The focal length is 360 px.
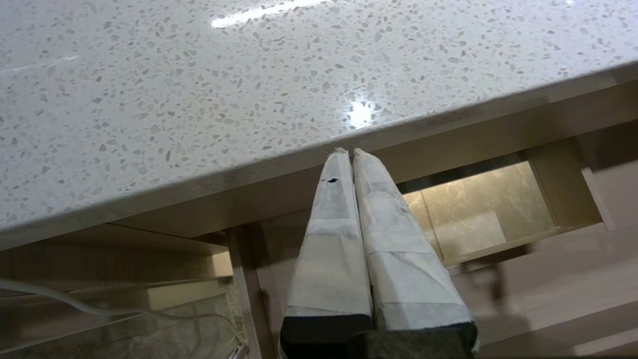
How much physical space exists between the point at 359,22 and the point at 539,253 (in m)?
0.723

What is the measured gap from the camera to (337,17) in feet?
0.709

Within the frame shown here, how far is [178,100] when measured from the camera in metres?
0.202

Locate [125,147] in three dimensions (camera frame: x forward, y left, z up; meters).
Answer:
(0.196, 0.109, 0.018)

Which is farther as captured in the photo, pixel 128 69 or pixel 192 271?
pixel 192 271

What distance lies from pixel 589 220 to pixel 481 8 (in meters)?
0.628

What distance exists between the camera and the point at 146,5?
220mm

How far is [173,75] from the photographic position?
0.207 metres

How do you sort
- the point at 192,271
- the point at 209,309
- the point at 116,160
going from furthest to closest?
the point at 209,309
the point at 192,271
the point at 116,160

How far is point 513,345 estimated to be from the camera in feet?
2.174

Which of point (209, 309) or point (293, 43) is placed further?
point (209, 309)

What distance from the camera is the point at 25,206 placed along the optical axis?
0.189m

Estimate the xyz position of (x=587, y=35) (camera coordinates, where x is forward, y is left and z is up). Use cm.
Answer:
(21.3, -16.4, 8.9)

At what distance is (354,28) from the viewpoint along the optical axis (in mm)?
214

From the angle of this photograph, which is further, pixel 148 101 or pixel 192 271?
pixel 192 271

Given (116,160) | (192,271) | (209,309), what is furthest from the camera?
(209,309)

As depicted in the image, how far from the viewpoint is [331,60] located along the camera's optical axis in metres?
0.209

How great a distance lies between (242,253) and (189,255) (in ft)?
0.340

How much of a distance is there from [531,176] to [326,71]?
768 mm

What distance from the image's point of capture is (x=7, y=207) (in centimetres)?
18.9

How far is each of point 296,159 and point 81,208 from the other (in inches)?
4.73

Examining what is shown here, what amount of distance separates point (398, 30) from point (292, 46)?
6.6 cm

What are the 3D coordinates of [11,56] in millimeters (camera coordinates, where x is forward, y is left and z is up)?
(211, 187, 75)
